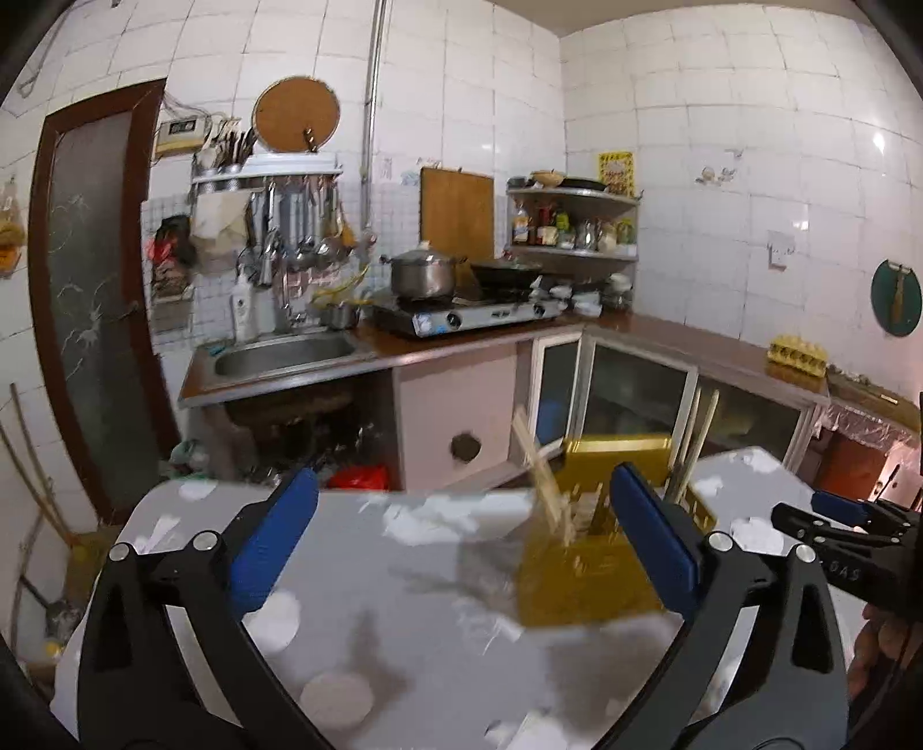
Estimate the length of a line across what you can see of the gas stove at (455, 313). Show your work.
Actual size: about 77.9 cm
Opposite edges: (372, 316), (561, 310)
Size in the image = sqrt((561 - 372)^2 + (316 - 310)^2) = 189 px
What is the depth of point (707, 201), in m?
1.34
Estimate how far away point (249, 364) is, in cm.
93.7
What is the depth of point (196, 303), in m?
1.06
